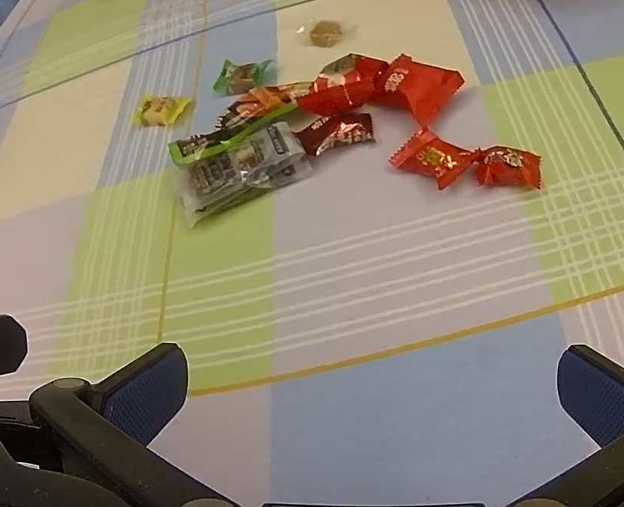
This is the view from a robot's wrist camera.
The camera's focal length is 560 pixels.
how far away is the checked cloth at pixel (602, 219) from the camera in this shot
0.283 m.
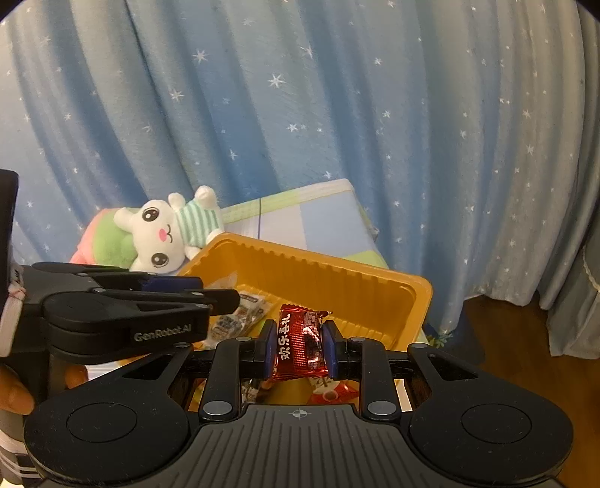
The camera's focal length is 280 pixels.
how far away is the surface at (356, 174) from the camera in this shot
0.656 m.
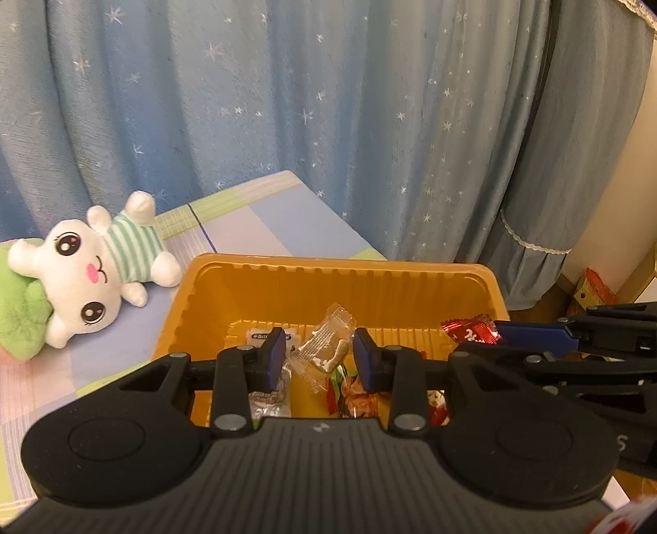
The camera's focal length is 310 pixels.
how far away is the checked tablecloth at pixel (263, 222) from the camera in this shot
0.404 m.
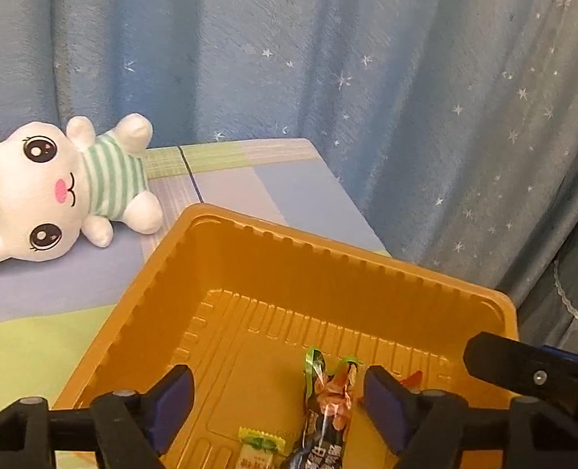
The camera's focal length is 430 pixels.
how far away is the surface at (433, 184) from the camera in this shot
0.776 m.
